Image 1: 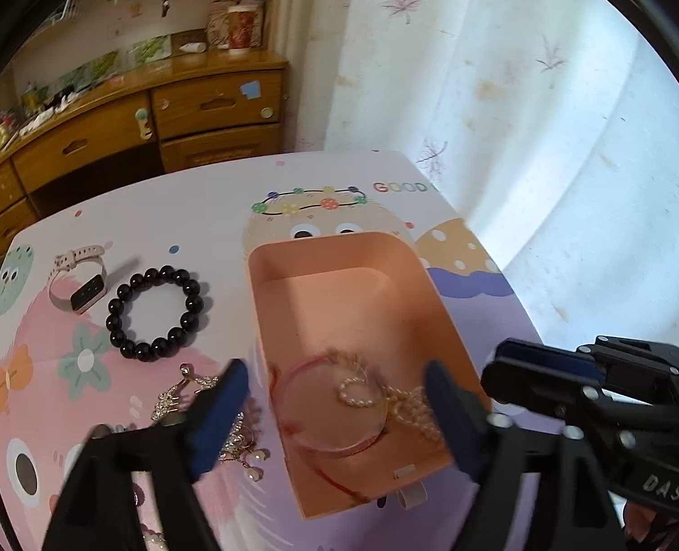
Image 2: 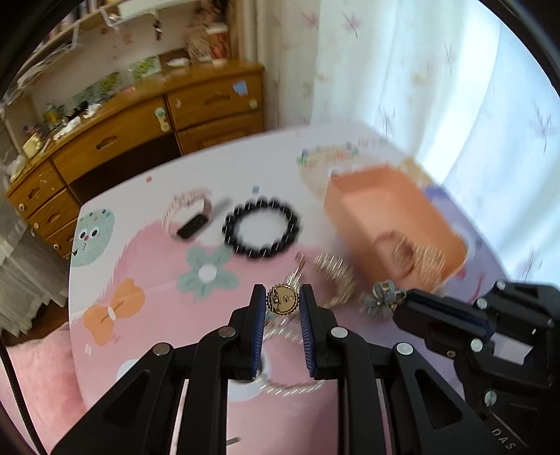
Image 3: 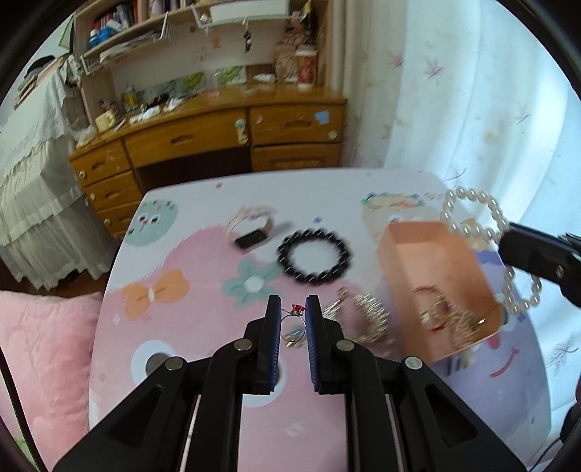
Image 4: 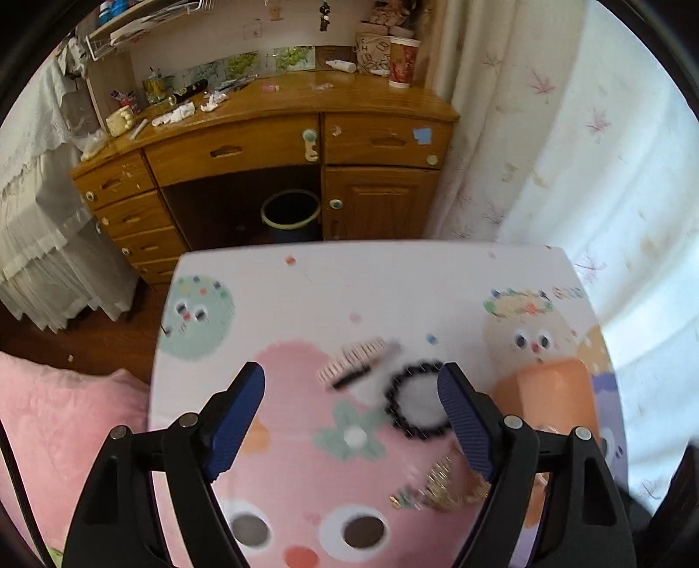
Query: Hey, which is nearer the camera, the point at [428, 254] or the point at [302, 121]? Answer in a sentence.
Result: From the camera's viewpoint, the closer of the point at [428, 254] and the point at [302, 121] is the point at [428, 254].
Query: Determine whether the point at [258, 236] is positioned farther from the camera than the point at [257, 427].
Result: Yes
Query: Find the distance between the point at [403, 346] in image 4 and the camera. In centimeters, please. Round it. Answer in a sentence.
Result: From where the picture was taken, the point at [403, 346] in image 4 is about 29 centimeters away.
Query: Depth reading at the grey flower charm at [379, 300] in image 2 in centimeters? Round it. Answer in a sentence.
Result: The z-distance from the camera to the grey flower charm at [379, 300] in image 2 is 10 centimeters.
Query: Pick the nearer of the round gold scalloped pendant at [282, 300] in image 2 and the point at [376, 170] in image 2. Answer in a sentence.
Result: Between the round gold scalloped pendant at [282, 300] in image 2 and the point at [376, 170] in image 2, the one that comes first in depth is the round gold scalloped pendant at [282, 300] in image 2.
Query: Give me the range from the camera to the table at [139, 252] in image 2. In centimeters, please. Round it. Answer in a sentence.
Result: Along the camera's viewing axis, the table at [139, 252] in image 2 is 24 centimeters out.
